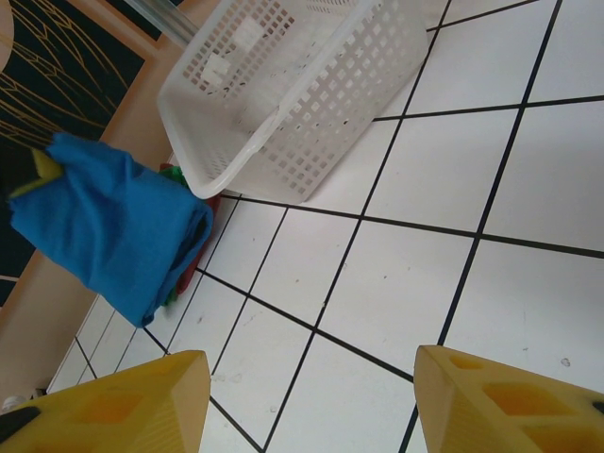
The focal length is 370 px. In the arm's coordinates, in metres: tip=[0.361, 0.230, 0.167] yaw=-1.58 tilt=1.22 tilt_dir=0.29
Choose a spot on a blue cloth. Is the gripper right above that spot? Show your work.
Blue cloth: at (118, 224)
Going straight down, the gripper lands at: (504, 437)
Error right in the image ≈ -0.316 m
Error up in the image ≈ 0.236 m
Image right, in the arm's axes = (cos(yaw), sin(yaw)) = (cos(-1.58), sin(-1.58)) = (-0.009, -1.000)
Image up, in the arm's axes = (-sin(yaw), cos(yaw)) = (1.000, -0.009)
Move = error right × image right + error up × image up = -0.316 × (-0.009, -1.000) + 0.236 × (1.000, -0.009) = (0.239, 0.314) m
New position = tip + move = (0.361, 0.230) + (0.239, 0.314) = (0.600, 0.544) m
Length of the move = √(0.239² + 0.314²) = 0.395 m
Lined up (within 0.02 m)? 0.395 ≥ 0.02, so no
